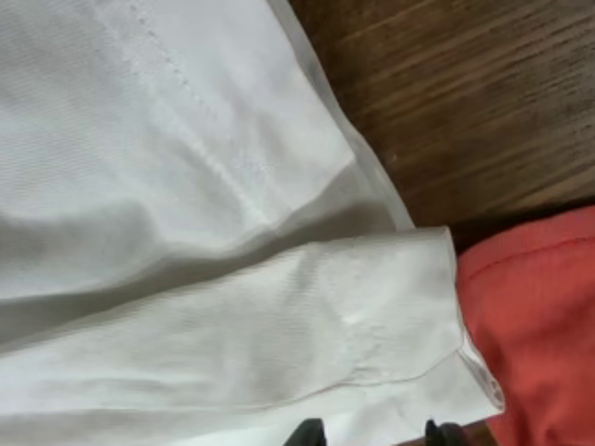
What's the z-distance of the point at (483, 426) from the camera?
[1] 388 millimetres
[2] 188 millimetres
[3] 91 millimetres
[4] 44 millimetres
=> 2
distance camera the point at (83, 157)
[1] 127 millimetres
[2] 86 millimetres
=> 1
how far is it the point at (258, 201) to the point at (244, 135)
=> 16 millimetres
